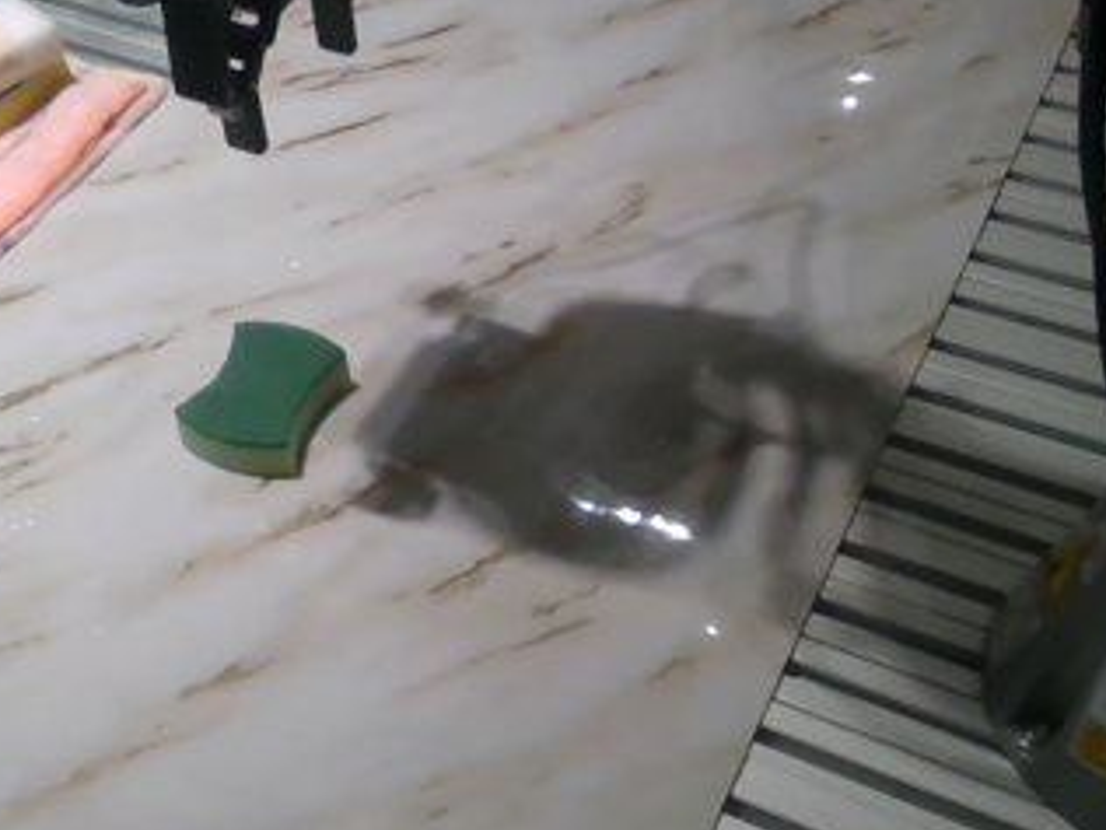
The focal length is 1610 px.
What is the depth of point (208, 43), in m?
0.734
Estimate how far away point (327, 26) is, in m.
0.853
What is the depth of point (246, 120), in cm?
79.0
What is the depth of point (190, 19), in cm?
73.0
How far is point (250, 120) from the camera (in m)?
0.791
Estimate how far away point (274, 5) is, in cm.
76.2
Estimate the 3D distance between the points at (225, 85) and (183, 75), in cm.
2.1
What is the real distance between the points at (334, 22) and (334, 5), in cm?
1.1
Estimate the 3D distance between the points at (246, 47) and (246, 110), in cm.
3.5
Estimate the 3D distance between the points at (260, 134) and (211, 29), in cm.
7.7
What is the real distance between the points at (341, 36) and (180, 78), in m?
0.126
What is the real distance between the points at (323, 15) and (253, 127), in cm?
9.3
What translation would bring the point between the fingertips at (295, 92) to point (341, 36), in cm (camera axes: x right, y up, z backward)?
2.2, 3.3, -1.8
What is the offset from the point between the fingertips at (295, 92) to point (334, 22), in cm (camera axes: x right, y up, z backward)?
1.9, 4.0, -1.3
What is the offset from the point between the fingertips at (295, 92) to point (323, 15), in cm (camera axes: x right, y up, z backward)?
1.3, 4.3, -1.3
